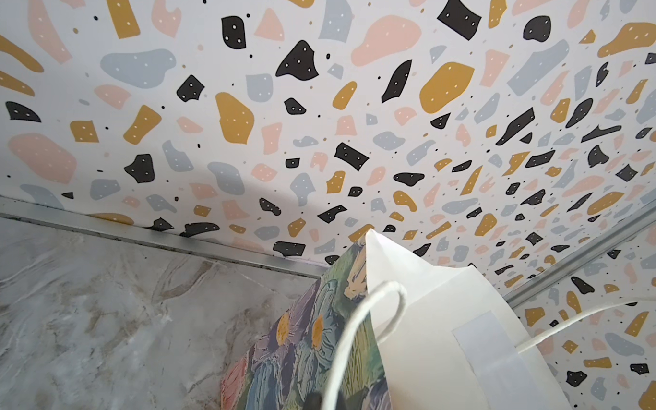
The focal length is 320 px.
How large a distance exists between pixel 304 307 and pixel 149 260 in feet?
0.880

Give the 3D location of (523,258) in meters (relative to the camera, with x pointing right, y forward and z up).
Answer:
(0.458, 0.754, -0.118)

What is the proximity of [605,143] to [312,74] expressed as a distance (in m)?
0.499

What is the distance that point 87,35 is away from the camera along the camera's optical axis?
0.938 ft

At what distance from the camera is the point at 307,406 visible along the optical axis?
8.2cm

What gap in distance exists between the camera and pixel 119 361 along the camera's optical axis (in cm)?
31.2

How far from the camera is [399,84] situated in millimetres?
386

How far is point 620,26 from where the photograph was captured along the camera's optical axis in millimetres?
400

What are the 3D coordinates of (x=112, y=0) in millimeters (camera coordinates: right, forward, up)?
(-179, 274, 158)

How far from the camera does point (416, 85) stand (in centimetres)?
39.3

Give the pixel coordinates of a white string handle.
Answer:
(345, 354)

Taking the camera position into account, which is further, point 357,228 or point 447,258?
point 447,258

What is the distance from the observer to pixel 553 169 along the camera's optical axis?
1.803ft

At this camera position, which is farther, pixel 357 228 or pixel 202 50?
pixel 357 228

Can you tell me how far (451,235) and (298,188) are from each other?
1.094 feet

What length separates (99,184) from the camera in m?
0.386

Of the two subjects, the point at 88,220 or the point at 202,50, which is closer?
the point at 202,50

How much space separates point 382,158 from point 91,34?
34.0 centimetres
